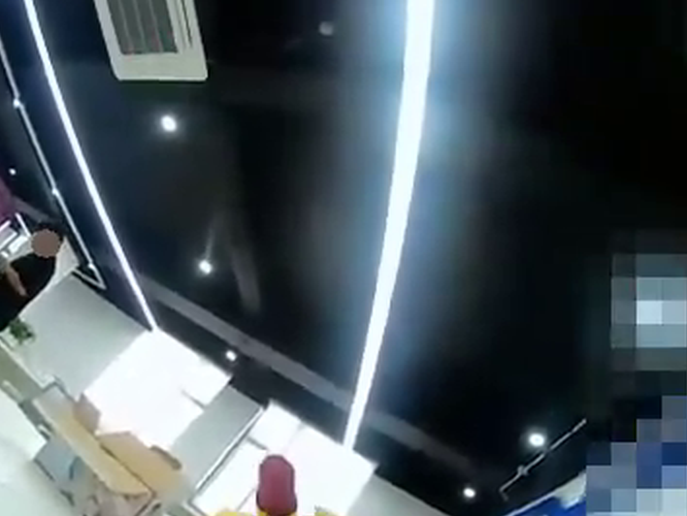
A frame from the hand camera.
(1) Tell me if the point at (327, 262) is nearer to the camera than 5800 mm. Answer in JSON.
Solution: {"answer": true}
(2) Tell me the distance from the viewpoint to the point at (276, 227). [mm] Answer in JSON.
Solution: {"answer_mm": 3293}
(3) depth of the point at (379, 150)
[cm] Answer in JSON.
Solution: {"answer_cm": 246.2}
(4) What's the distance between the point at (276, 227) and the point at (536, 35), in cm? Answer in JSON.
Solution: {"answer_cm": 240.4}
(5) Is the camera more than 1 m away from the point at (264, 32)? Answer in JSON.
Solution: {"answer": true}
